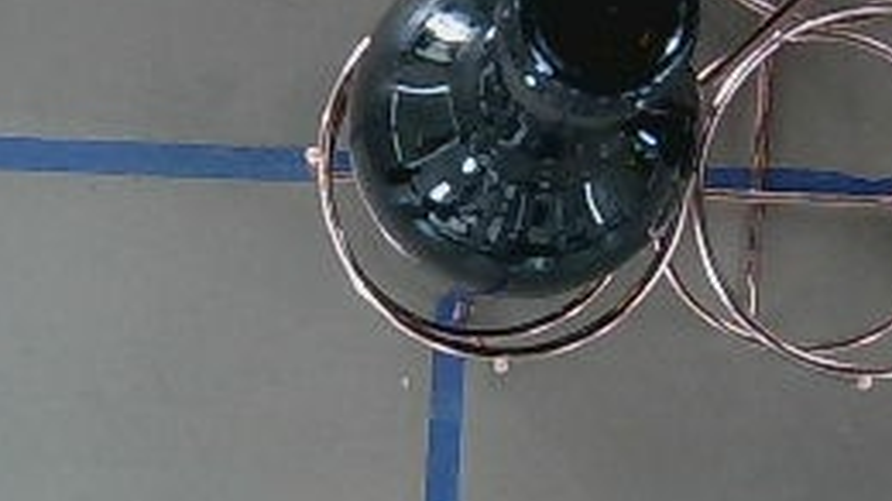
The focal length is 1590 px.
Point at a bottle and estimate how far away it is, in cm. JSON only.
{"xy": [523, 90], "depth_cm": 23.5}
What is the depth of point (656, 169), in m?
0.310
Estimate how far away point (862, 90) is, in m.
0.476
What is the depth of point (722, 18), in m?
0.475
